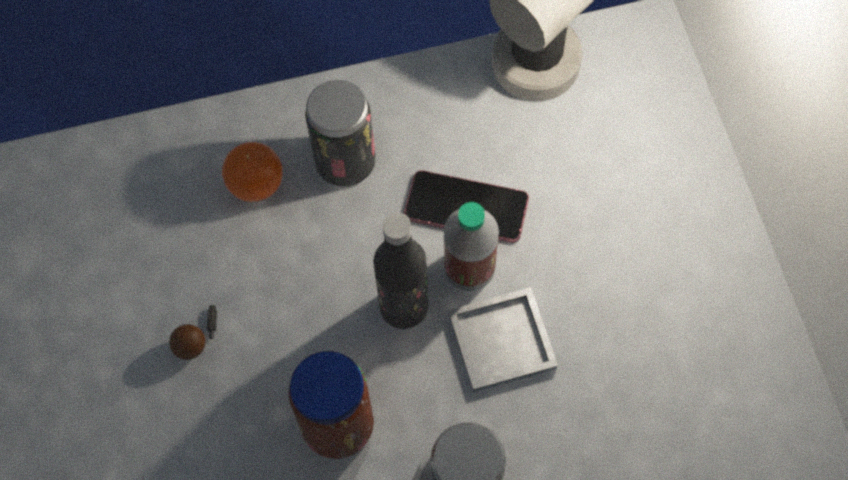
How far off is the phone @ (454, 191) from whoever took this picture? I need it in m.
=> 1.6
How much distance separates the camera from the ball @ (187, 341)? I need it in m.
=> 1.5
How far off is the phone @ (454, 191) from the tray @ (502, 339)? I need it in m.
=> 0.2
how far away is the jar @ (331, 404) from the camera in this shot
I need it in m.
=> 1.3
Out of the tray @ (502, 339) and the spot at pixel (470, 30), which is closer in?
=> tray @ (502, 339)
